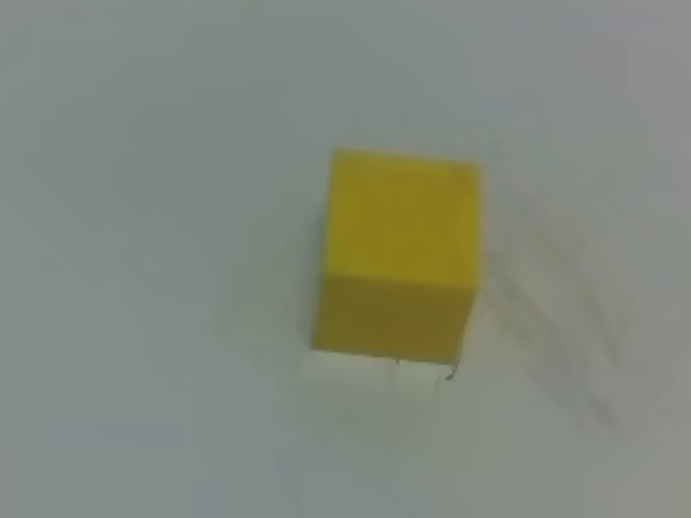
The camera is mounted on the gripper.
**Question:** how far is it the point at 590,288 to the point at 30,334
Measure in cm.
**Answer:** 14.4 centimetres.

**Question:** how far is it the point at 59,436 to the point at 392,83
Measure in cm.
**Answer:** 14.3 centimetres.

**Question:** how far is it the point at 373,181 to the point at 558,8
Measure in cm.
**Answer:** 11.7 centimetres.

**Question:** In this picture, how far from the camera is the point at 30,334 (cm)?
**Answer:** 37.1 centimetres.

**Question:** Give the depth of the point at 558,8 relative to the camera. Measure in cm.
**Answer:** 44.6 centimetres.

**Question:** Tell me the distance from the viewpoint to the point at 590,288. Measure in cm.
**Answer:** 39.1 centimetres.

